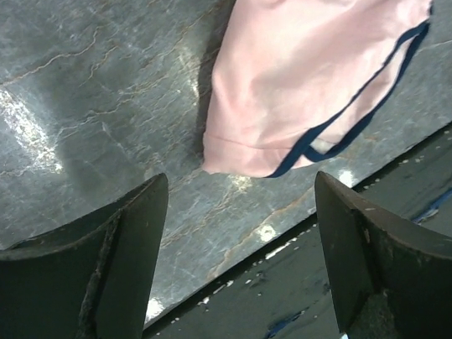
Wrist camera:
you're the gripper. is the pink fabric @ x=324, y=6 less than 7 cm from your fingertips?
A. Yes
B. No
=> B
